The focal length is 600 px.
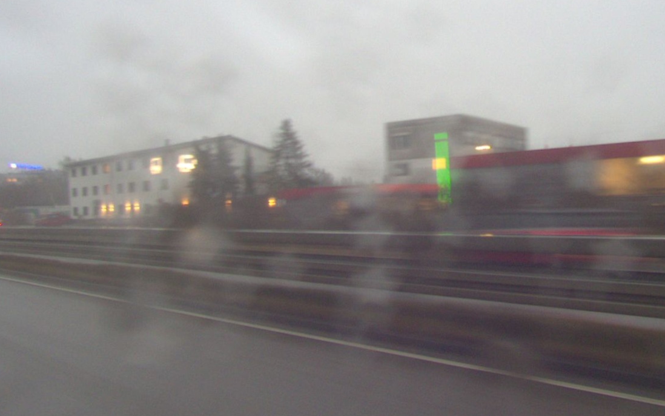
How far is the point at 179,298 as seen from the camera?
11.4m

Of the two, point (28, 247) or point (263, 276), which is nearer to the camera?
point (263, 276)

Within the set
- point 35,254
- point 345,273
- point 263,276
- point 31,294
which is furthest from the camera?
point 35,254

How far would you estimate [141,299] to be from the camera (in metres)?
11.9

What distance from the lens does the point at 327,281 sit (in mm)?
8737

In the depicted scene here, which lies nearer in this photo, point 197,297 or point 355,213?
point 197,297

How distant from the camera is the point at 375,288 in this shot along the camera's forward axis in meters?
7.97

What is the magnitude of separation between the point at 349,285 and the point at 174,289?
4.98 m

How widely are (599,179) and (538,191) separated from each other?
2416 millimetres

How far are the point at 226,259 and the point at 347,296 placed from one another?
2333 millimetres

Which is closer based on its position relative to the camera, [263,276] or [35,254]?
[263,276]

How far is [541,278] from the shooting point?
21.9 feet

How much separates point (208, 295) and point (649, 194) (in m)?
16.3

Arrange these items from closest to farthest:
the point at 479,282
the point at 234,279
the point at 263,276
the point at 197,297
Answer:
the point at 479,282 → the point at 263,276 → the point at 197,297 → the point at 234,279

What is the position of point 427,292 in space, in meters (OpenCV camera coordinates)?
(1.17, 1.01, 7.32)

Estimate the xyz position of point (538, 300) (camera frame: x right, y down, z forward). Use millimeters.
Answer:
(2168, 947, 6154)

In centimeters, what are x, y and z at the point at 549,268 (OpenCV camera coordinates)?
(259, 71, 694)

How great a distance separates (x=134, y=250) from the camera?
1536 cm

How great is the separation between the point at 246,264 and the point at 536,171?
623 inches

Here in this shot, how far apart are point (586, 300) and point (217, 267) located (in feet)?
22.5

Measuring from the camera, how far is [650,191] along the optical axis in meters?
20.5

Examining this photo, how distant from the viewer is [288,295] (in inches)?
404

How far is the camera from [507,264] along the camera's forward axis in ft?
23.5
